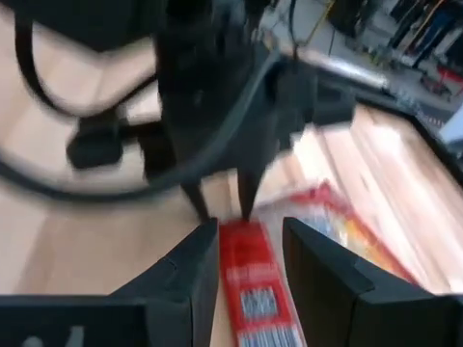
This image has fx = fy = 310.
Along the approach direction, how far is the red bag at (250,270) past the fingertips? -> around 8.5 cm
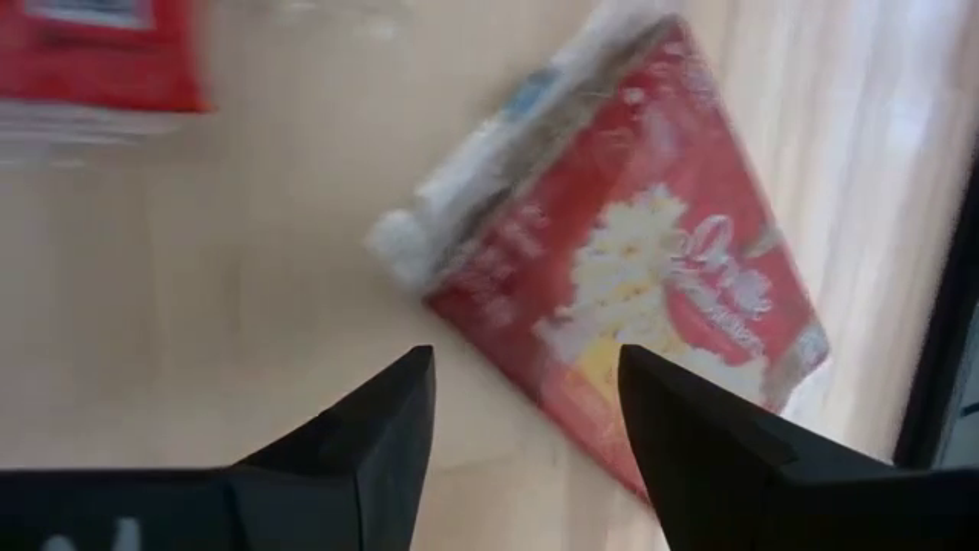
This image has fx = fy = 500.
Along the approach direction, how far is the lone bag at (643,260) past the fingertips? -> around 4.0 cm
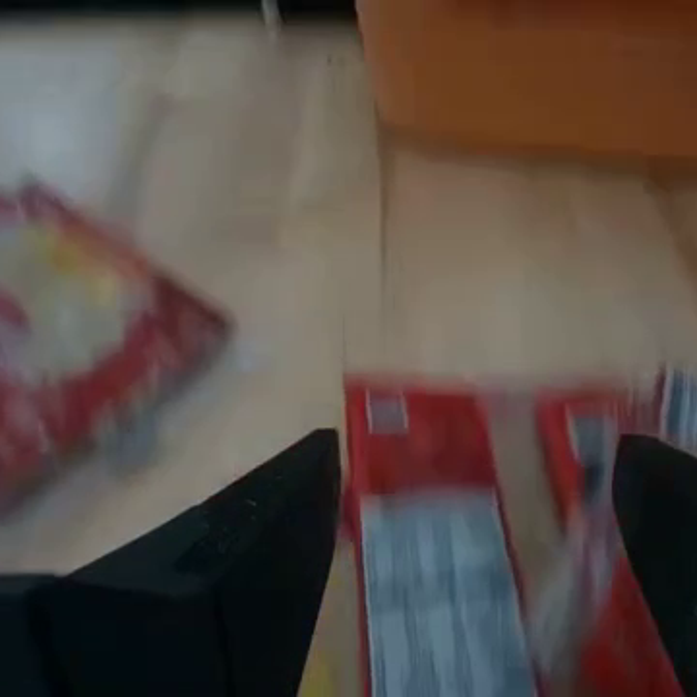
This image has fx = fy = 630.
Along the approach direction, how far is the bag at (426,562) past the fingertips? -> around 3.4 cm
